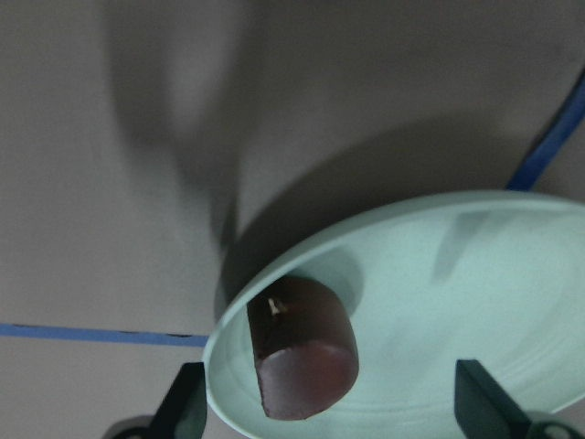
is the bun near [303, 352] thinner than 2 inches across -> Yes
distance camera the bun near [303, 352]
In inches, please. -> 5.7
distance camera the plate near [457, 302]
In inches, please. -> 7.6
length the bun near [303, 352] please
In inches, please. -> 2.3
